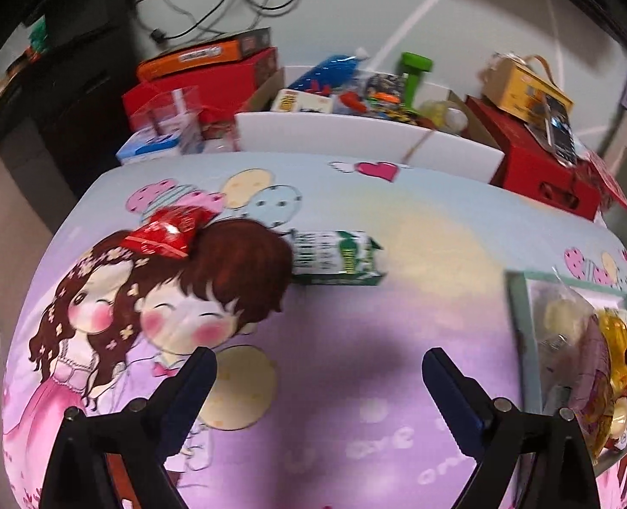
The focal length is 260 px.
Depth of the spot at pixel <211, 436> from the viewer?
141 mm.
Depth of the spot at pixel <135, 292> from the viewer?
201 mm.
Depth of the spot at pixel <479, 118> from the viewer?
428 mm.
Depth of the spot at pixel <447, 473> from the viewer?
122 mm.
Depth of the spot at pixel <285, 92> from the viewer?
418 mm.
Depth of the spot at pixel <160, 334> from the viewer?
182 mm.
